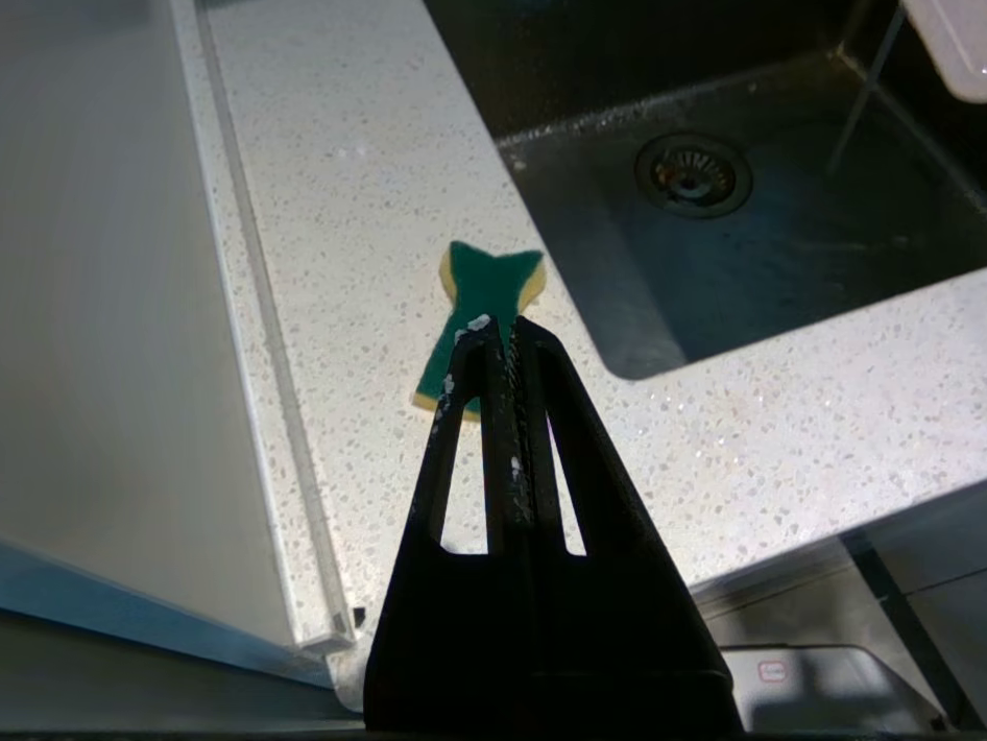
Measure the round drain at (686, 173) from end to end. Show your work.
True span ≈ 11.8 cm
Endpoints: (637, 157), (748, 194)
Span in pixels = √((748 - 637)² + (194 - 157)²) = 117 px
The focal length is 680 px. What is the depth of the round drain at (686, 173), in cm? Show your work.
Depth = focal length · true span / span in pixels = 680 · 11.8 / 117 = 68.6 cm
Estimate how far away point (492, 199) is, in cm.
40.4
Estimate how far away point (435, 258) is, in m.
0.384
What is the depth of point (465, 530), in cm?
28.1
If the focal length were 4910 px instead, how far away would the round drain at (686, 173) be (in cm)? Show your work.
Depth = focal length · true span / span in pixels = 4910 · 11.8 / 117 = 495.2 cm
